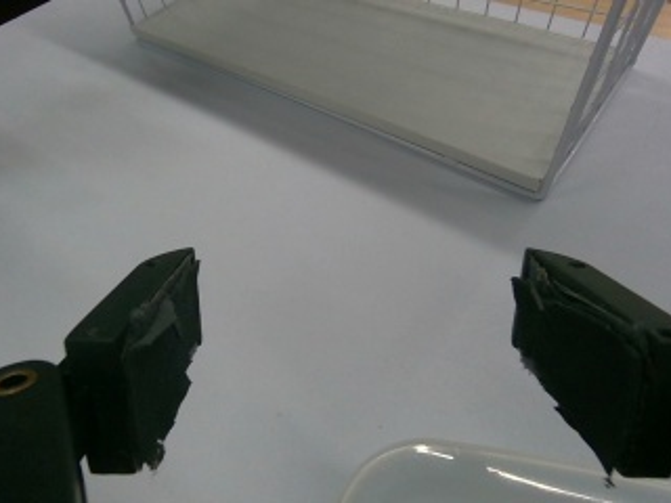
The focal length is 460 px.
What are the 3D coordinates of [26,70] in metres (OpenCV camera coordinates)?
(-0.295, -0.173, 0.420)

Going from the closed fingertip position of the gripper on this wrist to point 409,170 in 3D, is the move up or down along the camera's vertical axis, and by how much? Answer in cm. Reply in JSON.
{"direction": "up", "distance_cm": 5.9}

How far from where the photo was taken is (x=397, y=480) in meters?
0.19

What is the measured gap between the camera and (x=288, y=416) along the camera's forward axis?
0.21 meters

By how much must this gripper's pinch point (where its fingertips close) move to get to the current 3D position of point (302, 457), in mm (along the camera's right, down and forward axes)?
(-19, 84, 86)

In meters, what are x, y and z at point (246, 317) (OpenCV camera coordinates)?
(-0.048, 0.035, 0.243)

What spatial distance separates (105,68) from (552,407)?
1.436 ft

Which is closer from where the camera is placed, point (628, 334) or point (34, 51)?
point (628, 334)

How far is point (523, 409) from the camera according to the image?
20.3 cm

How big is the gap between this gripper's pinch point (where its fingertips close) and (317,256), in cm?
15.1

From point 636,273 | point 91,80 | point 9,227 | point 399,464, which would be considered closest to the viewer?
point 399,464

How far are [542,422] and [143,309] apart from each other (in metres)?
0.19

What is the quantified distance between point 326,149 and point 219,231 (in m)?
0.09

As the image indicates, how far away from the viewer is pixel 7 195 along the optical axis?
31.6cm

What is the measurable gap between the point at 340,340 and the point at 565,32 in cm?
29.5

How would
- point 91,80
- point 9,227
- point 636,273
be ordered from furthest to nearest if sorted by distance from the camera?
point 91,80 → point 9,227 → point 636,273

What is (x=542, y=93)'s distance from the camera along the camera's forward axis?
30.6cm

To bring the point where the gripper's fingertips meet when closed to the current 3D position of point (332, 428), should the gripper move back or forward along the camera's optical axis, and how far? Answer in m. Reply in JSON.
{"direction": "forward", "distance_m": 0.093}

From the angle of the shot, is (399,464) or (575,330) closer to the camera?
(575,330)

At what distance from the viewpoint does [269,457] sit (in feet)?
0.66

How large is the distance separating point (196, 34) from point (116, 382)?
412 mm

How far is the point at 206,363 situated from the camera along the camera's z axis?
22.9cm

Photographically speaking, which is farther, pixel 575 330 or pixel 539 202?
pixel 539 202

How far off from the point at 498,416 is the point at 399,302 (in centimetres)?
7.0

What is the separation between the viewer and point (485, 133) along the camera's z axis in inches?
11.39

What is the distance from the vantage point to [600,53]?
7.96 inches

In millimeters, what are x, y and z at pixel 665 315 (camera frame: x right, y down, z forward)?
(50, 10, 71)
